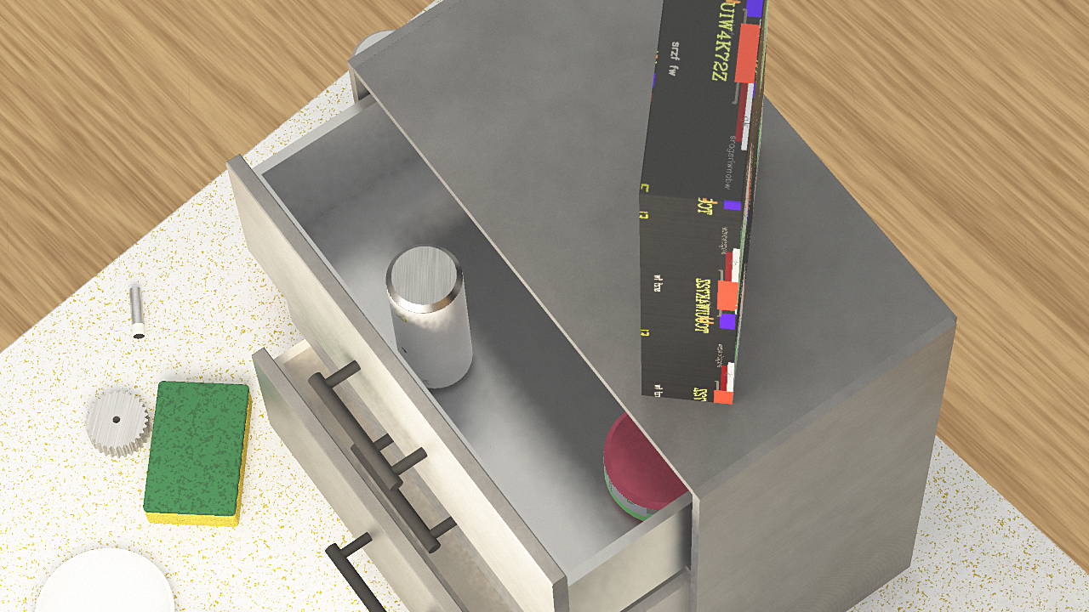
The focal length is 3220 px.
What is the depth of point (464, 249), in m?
2.36
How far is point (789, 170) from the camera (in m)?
2.22
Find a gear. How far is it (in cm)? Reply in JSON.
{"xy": [117, 424], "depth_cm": 262.3}
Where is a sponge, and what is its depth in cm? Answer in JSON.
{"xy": [197, 454], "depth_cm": 259.8}
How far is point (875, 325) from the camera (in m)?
2.16
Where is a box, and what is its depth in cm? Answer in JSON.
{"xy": [699, 195], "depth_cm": 188.4}
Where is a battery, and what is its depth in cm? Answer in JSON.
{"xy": [137, 313], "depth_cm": 267.7}
